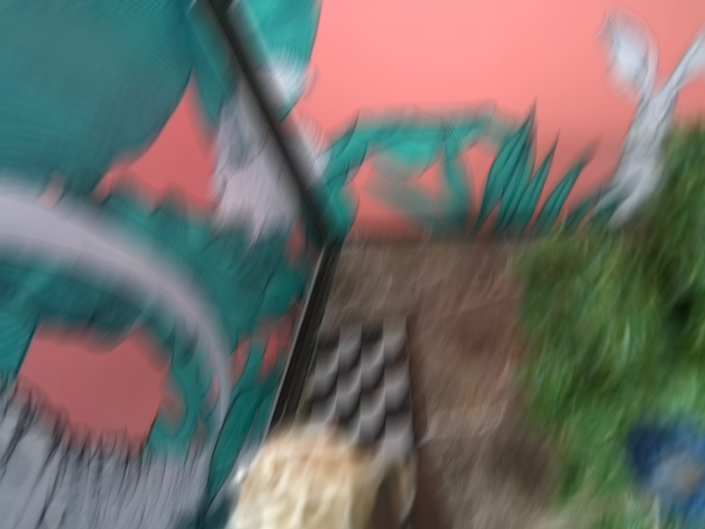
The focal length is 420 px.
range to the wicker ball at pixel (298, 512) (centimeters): 8.2
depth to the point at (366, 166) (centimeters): 68.7
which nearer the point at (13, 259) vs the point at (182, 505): point at (13, 259)
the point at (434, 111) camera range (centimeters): 58.8
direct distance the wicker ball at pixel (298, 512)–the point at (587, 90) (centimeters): 59.9
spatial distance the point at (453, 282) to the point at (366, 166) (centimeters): 22.6
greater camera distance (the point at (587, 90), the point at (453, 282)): point at (453, 282)
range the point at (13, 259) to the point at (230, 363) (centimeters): 27.6
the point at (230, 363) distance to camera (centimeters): 56.8
